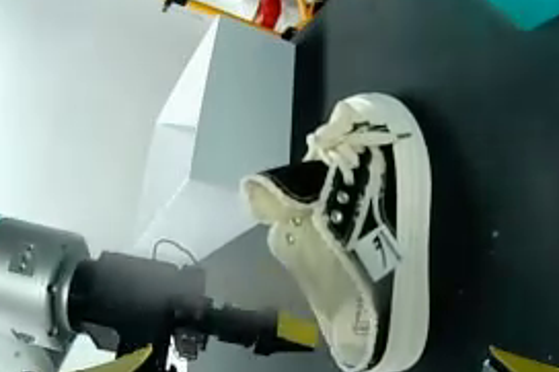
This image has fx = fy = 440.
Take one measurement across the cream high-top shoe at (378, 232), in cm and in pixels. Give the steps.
Physical size ≈ 12.6 cm
Edges: (291, 276), (429, 207)
Size in pixels = √((429 - 291)² + (276 - 207)²) = 154 px
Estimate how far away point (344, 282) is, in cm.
33.5
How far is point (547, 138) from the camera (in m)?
0.28
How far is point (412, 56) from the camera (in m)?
0.43
